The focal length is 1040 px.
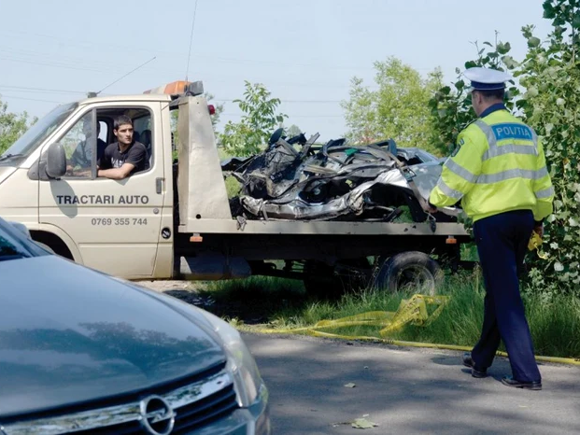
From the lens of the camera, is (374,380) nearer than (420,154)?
Yes

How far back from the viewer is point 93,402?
299 centimetres

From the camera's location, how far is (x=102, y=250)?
30.5 feet

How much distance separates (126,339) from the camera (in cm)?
337

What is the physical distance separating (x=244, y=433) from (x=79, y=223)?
6112 millimetres

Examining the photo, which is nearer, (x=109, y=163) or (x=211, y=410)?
(x=211, y=410)

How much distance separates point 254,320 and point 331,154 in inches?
73.3

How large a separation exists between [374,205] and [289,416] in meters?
4.75

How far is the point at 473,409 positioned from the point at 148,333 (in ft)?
9.47

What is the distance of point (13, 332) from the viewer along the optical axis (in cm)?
324

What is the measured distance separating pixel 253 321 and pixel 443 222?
2.13m

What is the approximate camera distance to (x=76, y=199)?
9177 mm

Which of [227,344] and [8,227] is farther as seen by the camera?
[8,227]

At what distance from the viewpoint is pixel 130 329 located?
11.4 feet

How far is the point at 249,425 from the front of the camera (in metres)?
3.43

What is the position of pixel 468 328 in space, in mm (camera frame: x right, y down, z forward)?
(1355, 841, 7891)

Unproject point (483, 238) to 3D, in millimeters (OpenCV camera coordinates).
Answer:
(1167, 127, 6275)

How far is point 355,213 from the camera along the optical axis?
1000 cm

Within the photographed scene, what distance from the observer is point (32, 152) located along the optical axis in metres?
9.20

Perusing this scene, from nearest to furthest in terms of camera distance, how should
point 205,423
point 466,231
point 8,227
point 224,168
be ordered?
point 205,423 → point 8,227 → point 466,231 → point 224,168

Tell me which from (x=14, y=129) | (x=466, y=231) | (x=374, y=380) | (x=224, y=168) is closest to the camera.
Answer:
(x=374, y=380)

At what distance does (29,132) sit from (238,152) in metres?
3.89

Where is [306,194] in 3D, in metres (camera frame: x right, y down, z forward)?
(0.16, -0.22, 10.10)
